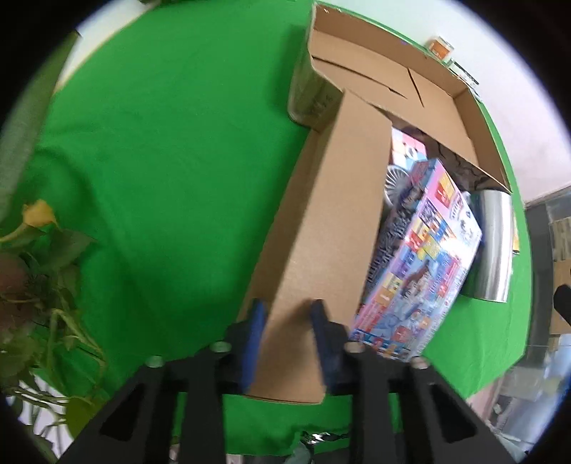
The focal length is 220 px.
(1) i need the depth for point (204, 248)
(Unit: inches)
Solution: 9
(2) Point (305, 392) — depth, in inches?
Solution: 5
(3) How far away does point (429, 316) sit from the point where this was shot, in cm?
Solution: 18
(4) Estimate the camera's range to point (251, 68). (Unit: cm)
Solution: 28
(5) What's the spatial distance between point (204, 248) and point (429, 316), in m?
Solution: 0.25
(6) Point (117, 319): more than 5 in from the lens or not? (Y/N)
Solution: Y
